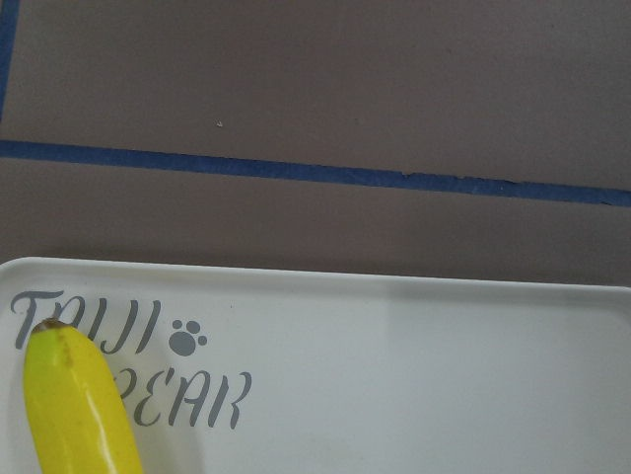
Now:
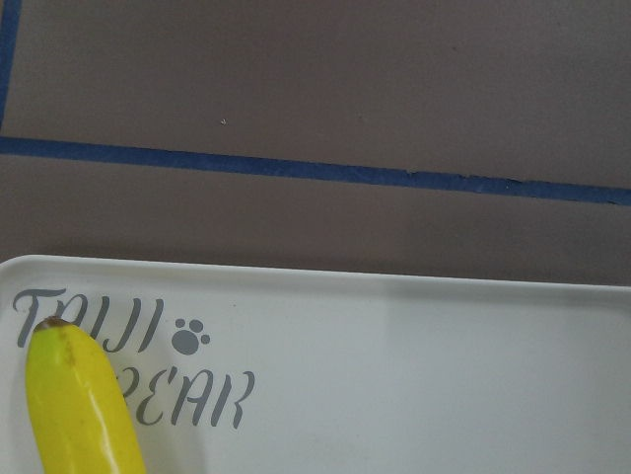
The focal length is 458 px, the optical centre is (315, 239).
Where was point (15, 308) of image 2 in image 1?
[13, 310]
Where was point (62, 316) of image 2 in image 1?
[60, 318]
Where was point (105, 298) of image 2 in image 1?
[102, 300]
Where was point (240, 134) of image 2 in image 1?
[236, 137]
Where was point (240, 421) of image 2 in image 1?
[237, 421]
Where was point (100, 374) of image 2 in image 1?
[97, 375]
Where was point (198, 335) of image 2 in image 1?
[195, 336]
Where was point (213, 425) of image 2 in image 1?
[210, 425]
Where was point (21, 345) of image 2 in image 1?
[18, 346]
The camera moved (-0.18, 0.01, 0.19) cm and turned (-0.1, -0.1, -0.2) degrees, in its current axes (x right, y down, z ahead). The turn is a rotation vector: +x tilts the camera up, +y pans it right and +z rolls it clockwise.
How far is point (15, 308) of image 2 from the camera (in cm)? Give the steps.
Match in image 1: (13, 310)
Lens distortion: small
With the camera's turn undone = (13, 310) rotated by (0.1, 0.1, 0.2) degrees = (14, 308)
Shift in x = 14 - 15 = -1 px, too small to triangulate
Estimated depth ≈ 24.1 cm
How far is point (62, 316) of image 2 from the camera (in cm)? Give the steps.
Match in image 1: (60, 318)
Lens distortion: small
With the camera's turn undone = (60, 318) rotated by (0.1, 0.1, 0.2) degrees = (61, 316)
Shift in x = 61 - 62 = -1 px, too small to triangulate
Estimated depth ≈ 24.2 cm
